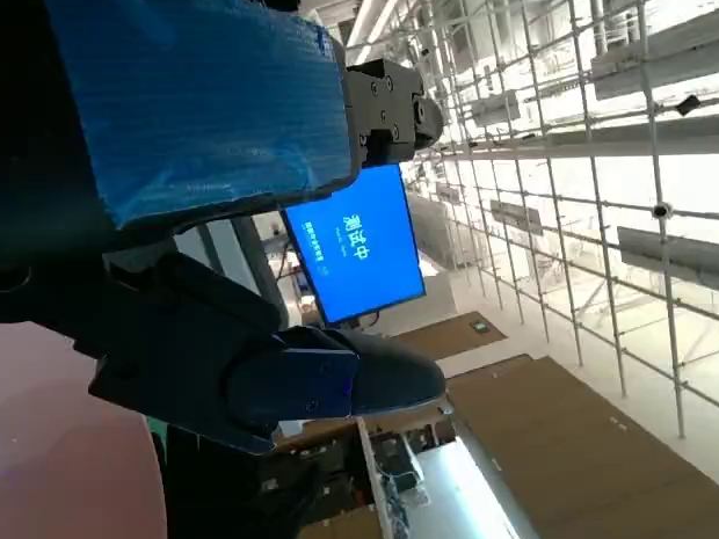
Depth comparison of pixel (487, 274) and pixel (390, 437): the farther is pixel (487, 274).
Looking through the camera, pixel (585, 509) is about 2.25 metres away.
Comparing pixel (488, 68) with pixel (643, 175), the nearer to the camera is pixel (643, 175).
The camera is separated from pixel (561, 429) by 2.79 metres.
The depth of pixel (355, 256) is 1.36 metres.
